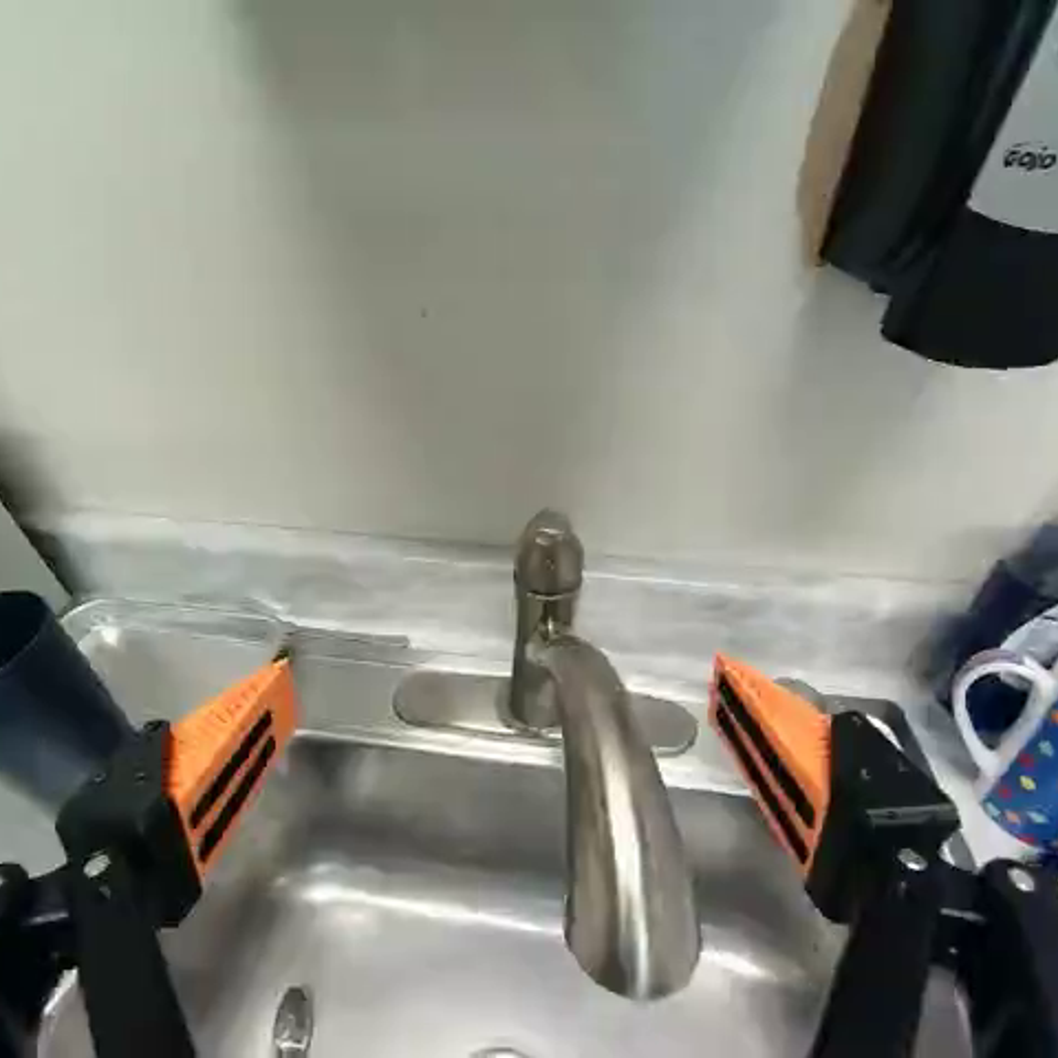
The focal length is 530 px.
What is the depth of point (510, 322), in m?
0.365
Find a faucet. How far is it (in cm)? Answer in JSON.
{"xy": [633, 926], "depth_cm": 18.5}
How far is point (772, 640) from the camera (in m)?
0.474
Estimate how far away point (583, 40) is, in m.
0.270
